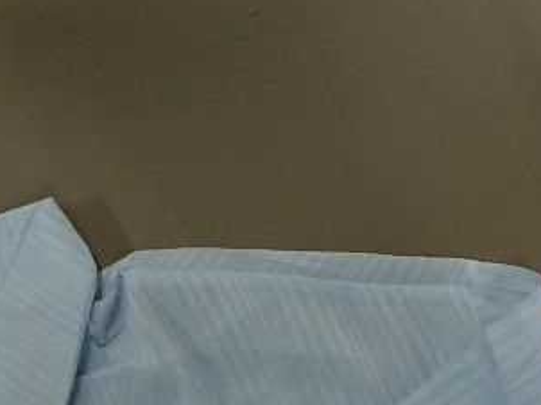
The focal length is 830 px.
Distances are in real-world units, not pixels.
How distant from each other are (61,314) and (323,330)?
0.371 feet

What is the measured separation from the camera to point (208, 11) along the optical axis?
365 mm

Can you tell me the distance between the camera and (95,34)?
383 millimetres

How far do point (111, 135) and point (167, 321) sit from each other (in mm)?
86

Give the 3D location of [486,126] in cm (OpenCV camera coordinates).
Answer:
(8.6, -3.0, 32.3)

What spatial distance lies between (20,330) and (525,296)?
0.218 meters

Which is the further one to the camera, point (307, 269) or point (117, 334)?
point (117, 334)

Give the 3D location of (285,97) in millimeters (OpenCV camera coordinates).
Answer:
(7, -45, 352)

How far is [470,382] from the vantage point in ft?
1.038

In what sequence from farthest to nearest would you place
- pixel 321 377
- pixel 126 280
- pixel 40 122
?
pixel 40 122, pixel 126 280, pixel 321 377

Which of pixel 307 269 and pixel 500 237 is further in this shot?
pixel 307 269

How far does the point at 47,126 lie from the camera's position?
388 mm

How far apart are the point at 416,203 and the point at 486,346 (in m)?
0.062

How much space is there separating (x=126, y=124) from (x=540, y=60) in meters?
0.181

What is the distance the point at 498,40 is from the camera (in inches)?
12.72

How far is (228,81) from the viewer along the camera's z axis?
36.1 centimetres

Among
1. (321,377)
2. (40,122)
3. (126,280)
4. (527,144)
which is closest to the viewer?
(527,144)

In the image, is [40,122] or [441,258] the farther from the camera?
[40,122]

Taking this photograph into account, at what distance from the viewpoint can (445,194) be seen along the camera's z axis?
32.8cm

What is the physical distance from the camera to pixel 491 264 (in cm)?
32.0

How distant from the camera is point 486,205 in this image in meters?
0.322

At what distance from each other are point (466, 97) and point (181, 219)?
0.132 m

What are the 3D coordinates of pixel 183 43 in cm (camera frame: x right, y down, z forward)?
(-3.8, -7.0, 36.8)
